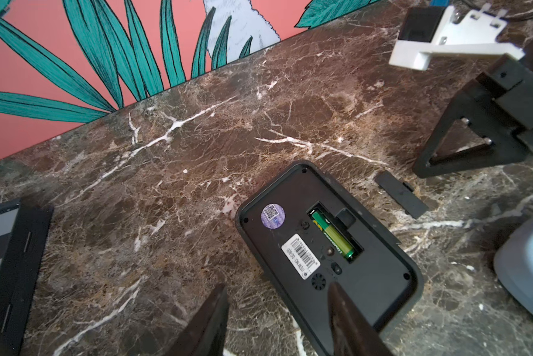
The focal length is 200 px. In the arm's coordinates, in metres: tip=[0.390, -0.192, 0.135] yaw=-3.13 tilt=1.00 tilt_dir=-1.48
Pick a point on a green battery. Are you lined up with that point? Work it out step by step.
Green battery: pixel (332, 235)
Spot straight below the gripper: (289, 297)
Error right in the image ≈ 0.041 m
Error up in the image ≈ 0.047 m
Image right, in the arm's axes = (cos(yaw), sin(yaw)) = (cos(-3.13), sin(-3.13)) = (-1.000, -0.012)
Image up, in the arm's axes = (-sin(yaw), cos(yaw)) = (0.012, -1.000)
Move = error right × image right + error up × image up = 0.041 × (-1.000, -0.012) + 0.047 × (0.012, -1.000) = (-0.040, -0.047) m
New position = tip + move = (0.390, -0.192) + (-0.040, -0.047) = (0.350, -0.239) m
Distance to move = √((-0.040)² + (-0.047)²) = 0.062 m
Lined up (within 0.02 m)? 0.062 ≥ 0.02, so no
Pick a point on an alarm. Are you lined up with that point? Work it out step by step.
Alarm: pixel (377, 284)
Spot straight below the gripper: (289, 297)
Error right in the image ≈ 0.070 m
Error up in the image ≈ 0.008 m
Image right, in the arm's axes = (cos(yaw), sin(yaw)) = (cos(-3.13), sin(-3.13)) = (-1.000, -0.012)
Image up, in the arm's axes = (-sin(yaw), cos(yaw)) = (0.012, -1.000)
Move = error right × image right + error up × image up = 0.070 × (-1.000, -0.012) + 0.008 × (0.012, -1.000) = (-0.070, -0.009) m
New position = tip + move = (0.390, -0.192) + (-0.070, -0.009) = (0.320, -0.201) m
Distance to move = √((-0.070)² + (-0.009)²) = 0.071 m
Lined up (within 0.02 m)? 0.071 ≥ 0.02, so no
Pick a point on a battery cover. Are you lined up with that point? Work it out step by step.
Battery cover: pixel (401, 194)
Spot straight below the gripper: (289, 297)
Error right in the image ≈ 0.125 m
Error up in the image ≈ 0.093 m
Image right, in the arm's axes = (cos(yaw), sin(yaw)) = (cos(-3.13), sin(-3.13)) = (-1.000, -0.012)
Image up, in the arm's axes = (-sin(yaw), cos(yaw)) = (0.012, -1.000)
Move = error right × image right + error up × image up = 0.125 × (-1.000, -0.012) + 0.093 × (0.012, -1.000) = (-0.124, -0.095) m
New position = tip + move = (0.390, -0.192) + (-0.124, -0.095) = (0.266, -0.287) m
Distance to move = √((-0.124)² + (-0.095)²) = 0.156 m
Lined up (within 0.02 m)? 0.156 ≥ 0.02, so no
